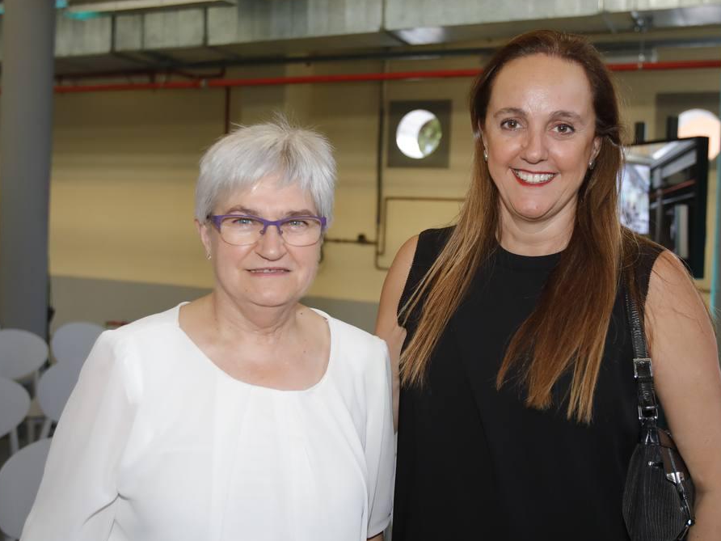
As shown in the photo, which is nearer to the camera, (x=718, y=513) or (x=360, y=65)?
(x=718, y=513)

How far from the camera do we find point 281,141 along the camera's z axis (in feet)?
4.37

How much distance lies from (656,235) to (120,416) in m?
3.64

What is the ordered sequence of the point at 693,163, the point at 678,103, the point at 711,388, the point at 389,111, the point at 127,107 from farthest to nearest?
the point at 127,107 → the point at 389,111 → the point at 678,103 → the point at 693,163 → the point at 711,388

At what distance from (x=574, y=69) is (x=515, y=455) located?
0.74 metres

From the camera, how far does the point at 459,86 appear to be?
775cm

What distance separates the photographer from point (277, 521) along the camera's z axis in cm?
130

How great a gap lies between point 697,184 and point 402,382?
246cm

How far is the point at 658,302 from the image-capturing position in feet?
4.41

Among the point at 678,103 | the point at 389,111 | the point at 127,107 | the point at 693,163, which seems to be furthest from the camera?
the point at 127,107

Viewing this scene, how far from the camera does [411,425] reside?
5.03ft

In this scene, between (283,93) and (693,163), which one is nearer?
(693,163)

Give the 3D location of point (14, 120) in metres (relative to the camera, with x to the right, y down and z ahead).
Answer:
(-2.71, -1.18, 6.02)

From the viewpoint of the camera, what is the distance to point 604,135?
1487mm

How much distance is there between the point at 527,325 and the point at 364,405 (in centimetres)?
35

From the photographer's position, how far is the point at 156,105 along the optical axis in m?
9.61

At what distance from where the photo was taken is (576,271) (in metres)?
1.42

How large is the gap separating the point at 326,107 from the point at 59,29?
2.84 metres

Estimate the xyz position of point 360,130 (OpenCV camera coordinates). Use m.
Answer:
(0.01, -1.57, 8.42)

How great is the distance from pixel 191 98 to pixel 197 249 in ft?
6.11

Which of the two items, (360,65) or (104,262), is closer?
(360,65)

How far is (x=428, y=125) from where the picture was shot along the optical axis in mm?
8085

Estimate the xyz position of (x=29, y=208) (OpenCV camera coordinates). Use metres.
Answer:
(-2.61, -0.49, 6.07)
